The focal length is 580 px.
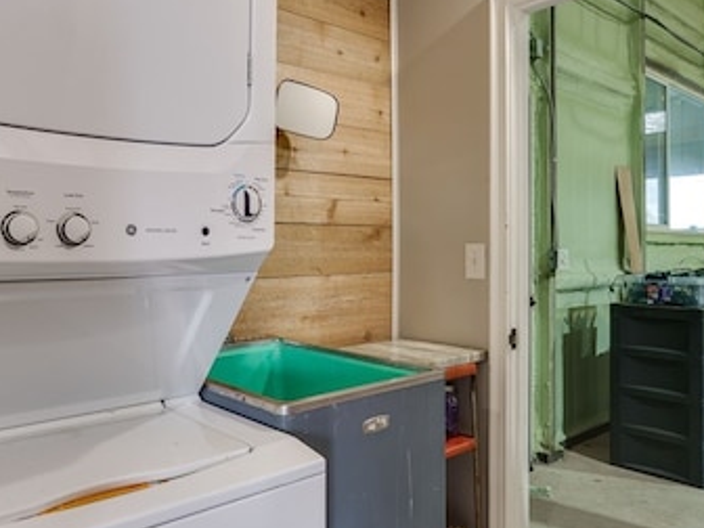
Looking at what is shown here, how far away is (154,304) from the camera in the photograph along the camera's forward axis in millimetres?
1032

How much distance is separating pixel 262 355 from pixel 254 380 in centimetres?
8

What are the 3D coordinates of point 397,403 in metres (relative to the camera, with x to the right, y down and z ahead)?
(0.10, 0.32, 1.38)

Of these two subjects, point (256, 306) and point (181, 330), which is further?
point (256, 306)

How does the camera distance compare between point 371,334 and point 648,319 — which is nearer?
point 371,334

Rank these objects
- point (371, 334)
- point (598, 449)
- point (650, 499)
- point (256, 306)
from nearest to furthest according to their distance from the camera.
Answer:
1. point (256, 306)
2. point (371, 334)
3. point (650, 499)
4. point (598, 449)

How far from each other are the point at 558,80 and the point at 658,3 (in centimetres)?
128

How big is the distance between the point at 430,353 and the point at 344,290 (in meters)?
0.37

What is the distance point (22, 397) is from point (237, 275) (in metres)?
0.43

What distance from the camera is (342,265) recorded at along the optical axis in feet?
7.03

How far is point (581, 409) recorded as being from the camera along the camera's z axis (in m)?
3.71

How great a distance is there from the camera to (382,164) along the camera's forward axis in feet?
7.50

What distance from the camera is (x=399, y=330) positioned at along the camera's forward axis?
235cm

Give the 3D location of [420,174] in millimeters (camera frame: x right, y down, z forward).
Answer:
(249, -345, 2258)

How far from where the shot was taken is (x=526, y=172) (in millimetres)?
2070

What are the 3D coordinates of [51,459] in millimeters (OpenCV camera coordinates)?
(-472, 305, 883)

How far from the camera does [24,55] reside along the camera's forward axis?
0.77m

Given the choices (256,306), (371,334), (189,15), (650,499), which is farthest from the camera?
(650,499)

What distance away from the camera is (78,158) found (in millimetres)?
827

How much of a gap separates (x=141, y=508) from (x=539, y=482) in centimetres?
275

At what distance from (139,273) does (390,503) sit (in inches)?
31.5

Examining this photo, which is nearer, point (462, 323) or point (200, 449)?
point (200, 449)

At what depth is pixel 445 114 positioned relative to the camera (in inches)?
85.3
